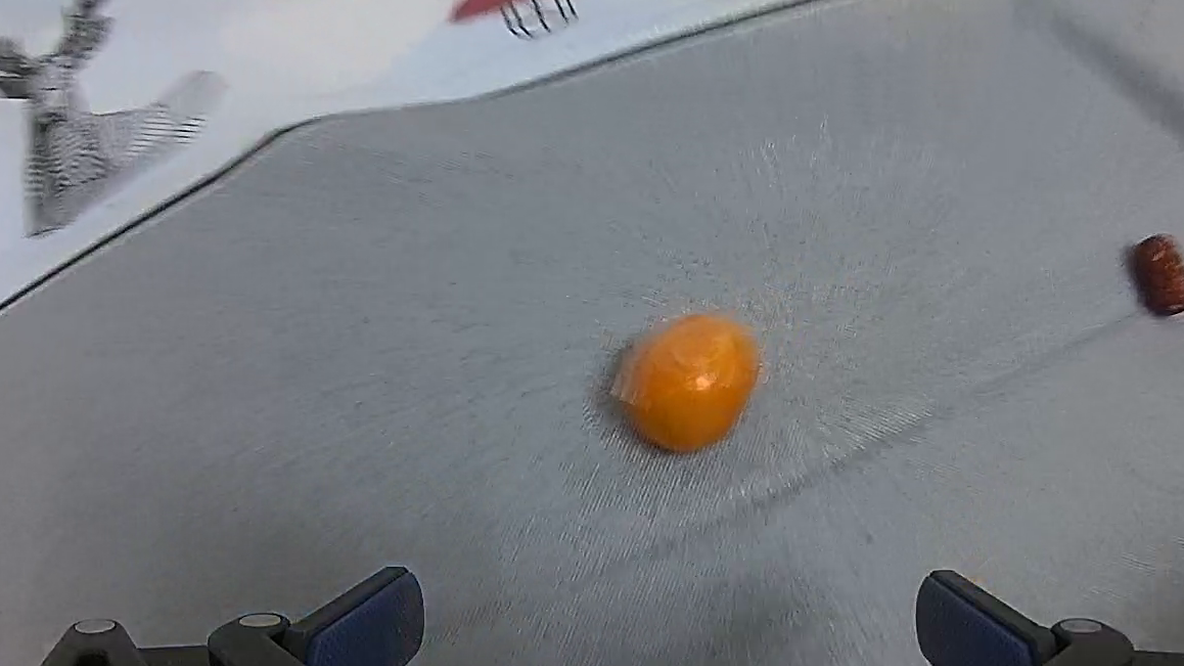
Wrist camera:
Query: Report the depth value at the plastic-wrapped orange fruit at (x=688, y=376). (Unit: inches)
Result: 8.1
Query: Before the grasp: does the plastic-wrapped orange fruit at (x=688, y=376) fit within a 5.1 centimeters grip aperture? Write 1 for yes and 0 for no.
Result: 1
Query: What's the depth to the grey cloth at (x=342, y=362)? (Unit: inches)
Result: 9.0
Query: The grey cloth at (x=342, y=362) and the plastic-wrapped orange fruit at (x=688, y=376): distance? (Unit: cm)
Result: 11.4
